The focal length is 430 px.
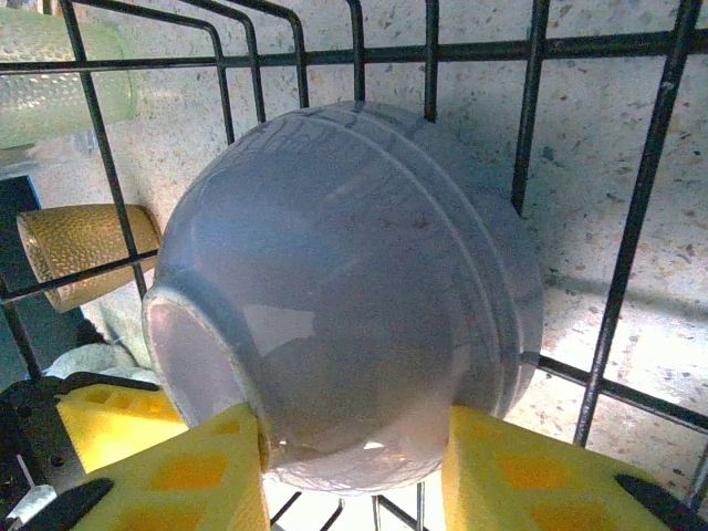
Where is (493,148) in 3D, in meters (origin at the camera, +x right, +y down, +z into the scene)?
(0.042, -0.037, 0.131)

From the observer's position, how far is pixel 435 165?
95mm

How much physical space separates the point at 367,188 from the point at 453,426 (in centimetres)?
4.9

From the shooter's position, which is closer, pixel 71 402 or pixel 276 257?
pixel 276 257

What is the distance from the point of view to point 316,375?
0.083 metres

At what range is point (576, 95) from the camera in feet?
0.363

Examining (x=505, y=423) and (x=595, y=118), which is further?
(x=595, y=118)

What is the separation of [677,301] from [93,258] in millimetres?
323

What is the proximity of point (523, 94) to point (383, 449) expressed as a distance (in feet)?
0.306

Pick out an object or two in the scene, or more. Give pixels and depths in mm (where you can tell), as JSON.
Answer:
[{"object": "pale translucent cup", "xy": [50, 77]}, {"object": "lilac bowl", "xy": [343, 288], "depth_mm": 81}, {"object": "brown cup", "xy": [83, 254], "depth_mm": 292}]

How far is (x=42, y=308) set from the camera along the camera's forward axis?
691 mm

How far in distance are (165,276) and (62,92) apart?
0.747 ft

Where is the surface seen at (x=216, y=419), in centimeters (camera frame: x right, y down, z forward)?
(-2.6, 2.8, 8.2)

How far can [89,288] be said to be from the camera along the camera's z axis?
30.0cm

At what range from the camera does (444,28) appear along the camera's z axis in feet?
0.422

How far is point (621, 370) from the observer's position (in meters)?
0.127

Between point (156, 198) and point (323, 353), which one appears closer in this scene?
point (323, 353)

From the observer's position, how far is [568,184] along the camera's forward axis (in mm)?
119
